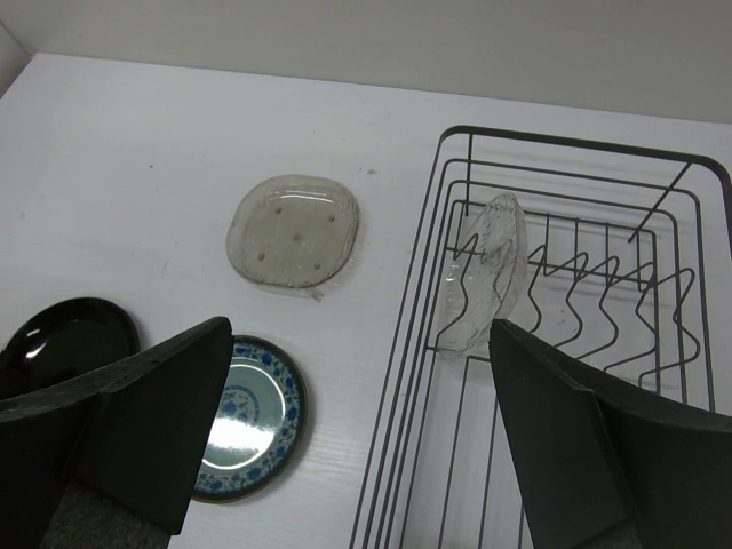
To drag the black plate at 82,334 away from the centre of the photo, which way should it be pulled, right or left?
Left

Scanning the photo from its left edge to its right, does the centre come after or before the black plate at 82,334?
After

